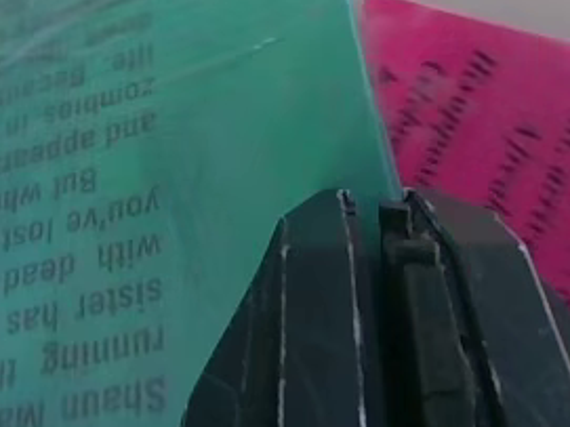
Input: Distance of the point at (510, 131) relative to the point at (106, 350) (millimeters)? Answer in a sentence.
Output: distance from the point at (106, 350) to the point at (510, 131) is roughly 68 mm
Input: From the camera's point of view, which is nearer: the point at (289, 1) or the point at (415, 1)? Answer in a sentence.
Output: Of the point at (289, 1) and the point at (415, 1), the lower depth value goes to the point at (289, 1).
Input: The point at (289, 1) to the point at (472, 400), how far (millimeters)? Answer in a sentence.
Output: From the point at (289, 1) to the point at (472, 400) it is 73 mm.
Input: Tell me how far into the scene the point at (327, 127) sits, measured from the camera. I need it in millimeters. Answer in a sentence.
Output: The point at (327, 127) lies at roughly 108 mm from the camera.
Input: For this image, determine the depth of the point at (106, 350). I need it in millimeters. Answer in a sentence.
Output: Looking through the camera, the point at (106, 350) is about 106 mm away.
Input: Which is farther out, the point at (472, 400) or the point at (510, 131)? Answer in a sentence.
Output: Looking at the point at (472, 400) and the point at (510, 131), the one further back is the point at (510, 131).
Input: The point at (219, 181) — depth (millimeters)? Answer in a sentence.
Output: The camera sees the point at (219, 181) at a depth of 110 mm.
